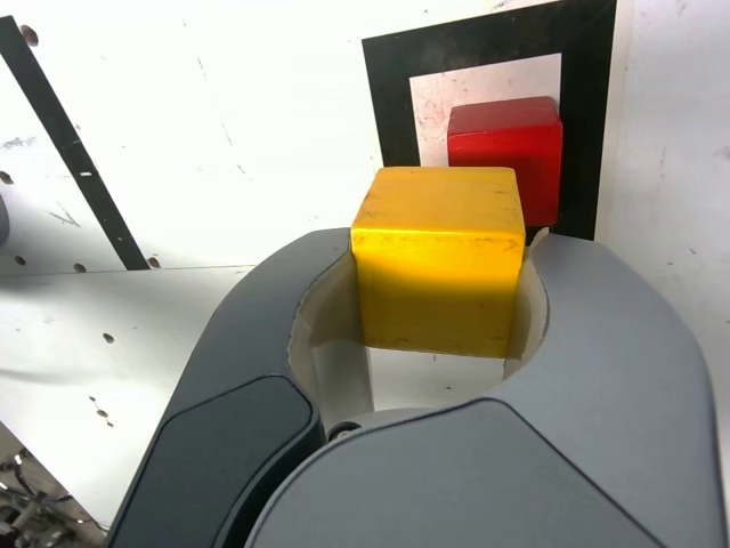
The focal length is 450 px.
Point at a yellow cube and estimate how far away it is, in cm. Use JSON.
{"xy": [437, 233], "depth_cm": 10.0}
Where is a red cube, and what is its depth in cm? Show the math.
Position in the image: (516, 134)
Edges: (448, 161), (560, 161)
Size in the image = 560 - 448 = 112 px
Physical size ≈ 4.0 cm
Depth = focal length × physical size / size in the image = 450 × 4.0 / 112 = 16.1 cm
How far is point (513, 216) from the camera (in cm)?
10.2
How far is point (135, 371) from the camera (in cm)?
36.8
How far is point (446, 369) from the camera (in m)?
0.288
